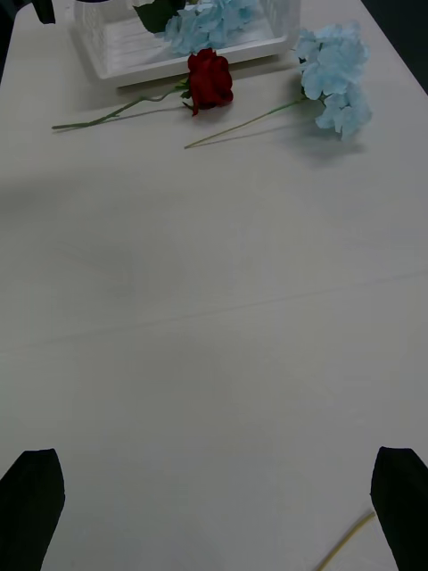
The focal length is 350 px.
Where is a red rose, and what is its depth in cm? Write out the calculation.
Pixel: (210, 78)
Edge pixels: (189, 83), (231, 77)
Size in the image = √((231 - 189)² + (83 - 77)²) = 42 px
True size ≈ 6.8 cm
Depth = focal length × true size / size in the image = 350 × 6.8 / 42 = 56.7 cm
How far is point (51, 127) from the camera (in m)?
0.613
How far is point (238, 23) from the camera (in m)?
0.610
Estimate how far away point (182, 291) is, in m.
0.431
